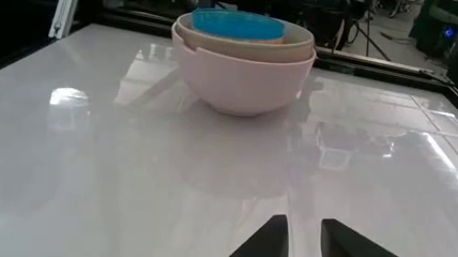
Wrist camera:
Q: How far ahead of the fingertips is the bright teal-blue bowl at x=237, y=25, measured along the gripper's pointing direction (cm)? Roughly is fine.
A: about 41 centimetres
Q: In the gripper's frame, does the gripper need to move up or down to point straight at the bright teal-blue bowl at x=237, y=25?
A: up
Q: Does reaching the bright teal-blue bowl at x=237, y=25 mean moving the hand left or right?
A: left
